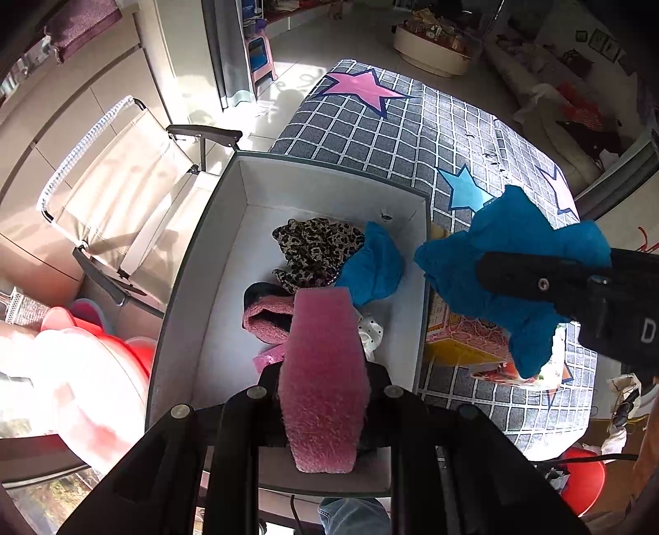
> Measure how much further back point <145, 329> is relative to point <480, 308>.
Point <145, 329> sits 63.6 cm further back.
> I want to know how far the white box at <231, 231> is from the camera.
Its depth is about 27.8 cm.
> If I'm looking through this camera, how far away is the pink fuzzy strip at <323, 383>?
6.7 cm from the camera.
